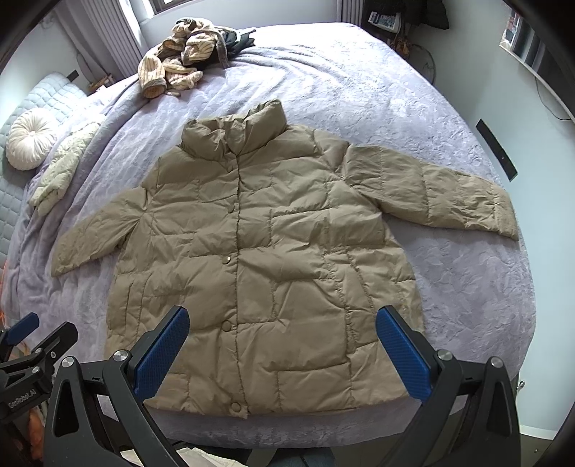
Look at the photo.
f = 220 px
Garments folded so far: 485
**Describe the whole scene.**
A high-collared jacket is spread out on a bed with a soft, pale cover, its sleeves stretched to either side. Black gripper arms with blue pads reach in from the bottom of the view. Pillows and a pile of crumpled clothes sit toward the far end, with curtains and pale walls beyond.

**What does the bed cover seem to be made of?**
It seems to be made of soft, plush fabric.

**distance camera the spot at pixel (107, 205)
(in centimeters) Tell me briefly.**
The depth is 43.3 centimeters.

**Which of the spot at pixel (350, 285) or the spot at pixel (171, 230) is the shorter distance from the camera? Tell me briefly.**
The nearer one is the spot at pixel (350, 285).

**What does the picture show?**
A robot's grippers are in front of a jacket laid out flat on a bed.

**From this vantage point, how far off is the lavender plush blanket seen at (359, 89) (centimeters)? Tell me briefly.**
Approximately 49.6 centimeters.

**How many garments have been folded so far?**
So far, 485 garments have been folded.

